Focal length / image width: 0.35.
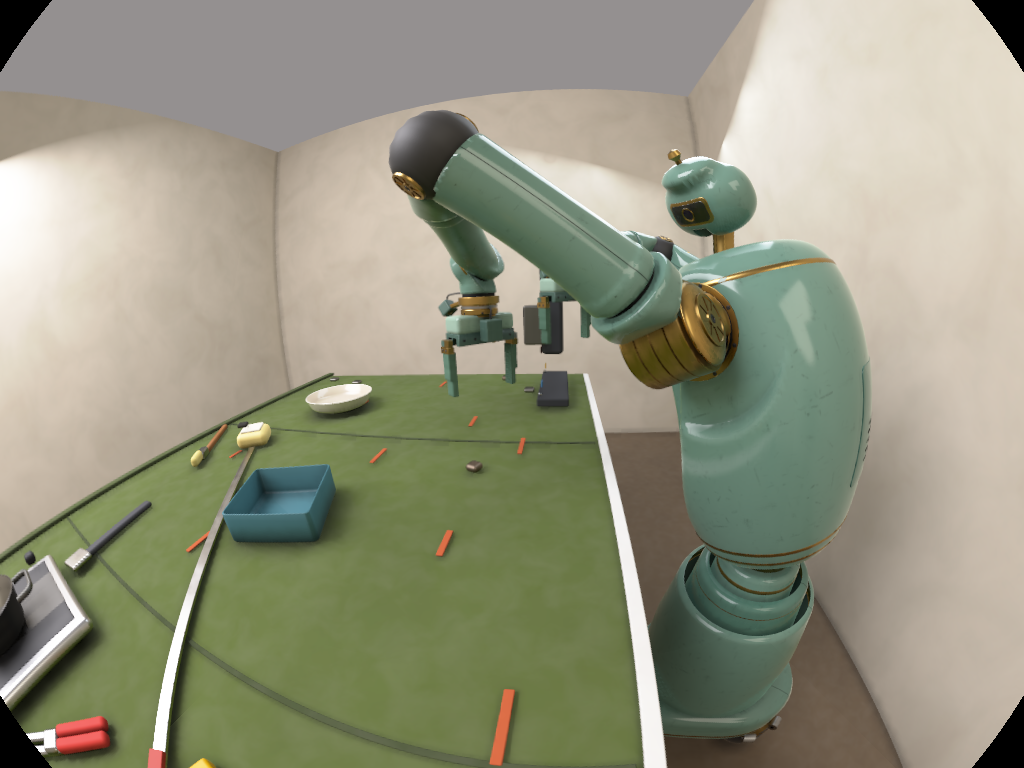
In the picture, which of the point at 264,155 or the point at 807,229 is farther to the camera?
the point at 264,155

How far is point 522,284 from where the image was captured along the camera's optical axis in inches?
95.96

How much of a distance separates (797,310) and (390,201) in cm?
274.2

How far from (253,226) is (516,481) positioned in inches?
122.39

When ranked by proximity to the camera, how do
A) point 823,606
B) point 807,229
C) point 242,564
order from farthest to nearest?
point 807,229
point 823,606
point 242,564

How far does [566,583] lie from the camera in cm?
38.2

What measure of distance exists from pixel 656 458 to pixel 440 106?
2975 mm

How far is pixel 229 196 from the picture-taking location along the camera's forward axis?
1.943 m

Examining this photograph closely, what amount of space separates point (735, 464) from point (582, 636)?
0.875ft

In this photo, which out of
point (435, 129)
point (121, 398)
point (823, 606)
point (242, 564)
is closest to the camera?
point (435, 129)

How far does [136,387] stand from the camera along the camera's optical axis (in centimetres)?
134.6

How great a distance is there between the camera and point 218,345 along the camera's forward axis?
2.064m

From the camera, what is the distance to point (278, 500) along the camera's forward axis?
53.9 centimetres

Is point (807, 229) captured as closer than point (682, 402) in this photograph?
No

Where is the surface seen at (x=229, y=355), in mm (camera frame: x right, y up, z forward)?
(-2174, 219, 2183)

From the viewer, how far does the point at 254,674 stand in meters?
0.214

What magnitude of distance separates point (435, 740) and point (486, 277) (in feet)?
1.967

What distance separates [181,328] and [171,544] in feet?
7.342

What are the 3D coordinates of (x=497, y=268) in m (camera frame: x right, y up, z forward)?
(-0.024, 0.188, 0.569)

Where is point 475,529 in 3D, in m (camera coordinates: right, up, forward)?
(-0.053, -0.212, 0.495)

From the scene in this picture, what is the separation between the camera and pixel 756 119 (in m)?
1.155

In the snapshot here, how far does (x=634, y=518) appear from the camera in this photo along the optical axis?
5.260 ft

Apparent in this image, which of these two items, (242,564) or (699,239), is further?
(699,239)
